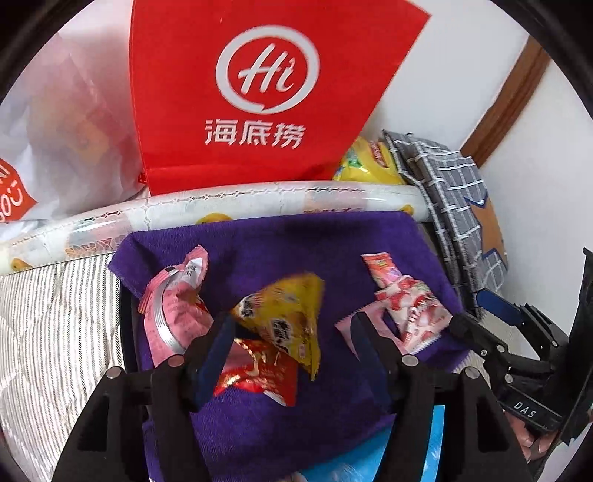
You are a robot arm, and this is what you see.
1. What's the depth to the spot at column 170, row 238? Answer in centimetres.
About 17.5 centimetres.
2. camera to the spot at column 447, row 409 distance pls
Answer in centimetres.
Estimated at 5.7 centimetres.
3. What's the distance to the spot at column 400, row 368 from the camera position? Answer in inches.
It's about 2.8 inches away.
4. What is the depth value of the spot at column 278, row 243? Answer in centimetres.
Close to 22.8 centimetres.
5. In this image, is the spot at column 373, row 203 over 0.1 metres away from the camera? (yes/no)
Yes.
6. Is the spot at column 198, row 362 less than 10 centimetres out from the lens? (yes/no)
Yes.
